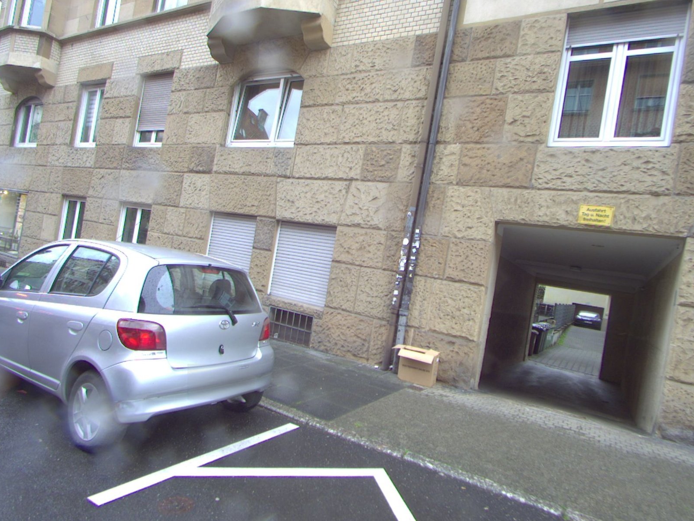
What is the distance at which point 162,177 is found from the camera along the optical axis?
33.4ft

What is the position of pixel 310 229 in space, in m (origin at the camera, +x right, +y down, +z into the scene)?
(-0.67, -0.54, 7.88)

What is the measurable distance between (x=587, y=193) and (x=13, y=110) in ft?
57.7

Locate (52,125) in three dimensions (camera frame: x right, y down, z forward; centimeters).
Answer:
(-895, -394, 1323)

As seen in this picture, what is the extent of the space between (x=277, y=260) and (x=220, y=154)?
272 cm

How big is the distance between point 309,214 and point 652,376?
5925mm

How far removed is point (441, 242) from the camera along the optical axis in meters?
6.45

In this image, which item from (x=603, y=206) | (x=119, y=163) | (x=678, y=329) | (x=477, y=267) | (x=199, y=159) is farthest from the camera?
(x=119, y=163)

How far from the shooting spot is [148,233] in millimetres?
12347

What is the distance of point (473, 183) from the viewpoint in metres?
6.31

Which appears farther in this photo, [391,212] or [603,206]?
[391,212]

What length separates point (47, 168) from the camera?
13.1m

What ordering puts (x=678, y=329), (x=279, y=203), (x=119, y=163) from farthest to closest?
(x=119, y=163) → (x=279, y=203) → (x=678, y=329)

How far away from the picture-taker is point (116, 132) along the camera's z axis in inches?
447

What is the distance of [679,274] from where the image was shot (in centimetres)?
538

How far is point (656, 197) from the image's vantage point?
5.16 m

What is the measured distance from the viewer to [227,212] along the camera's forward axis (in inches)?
351

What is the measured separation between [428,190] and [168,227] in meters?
6.30

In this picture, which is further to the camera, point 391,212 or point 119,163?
point 119,163

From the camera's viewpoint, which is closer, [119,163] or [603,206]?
[603,206]

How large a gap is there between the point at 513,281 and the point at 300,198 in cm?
621

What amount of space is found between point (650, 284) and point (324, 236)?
6.77 meters

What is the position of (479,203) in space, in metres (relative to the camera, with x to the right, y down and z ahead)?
(1.94, -0.80, 6.26)
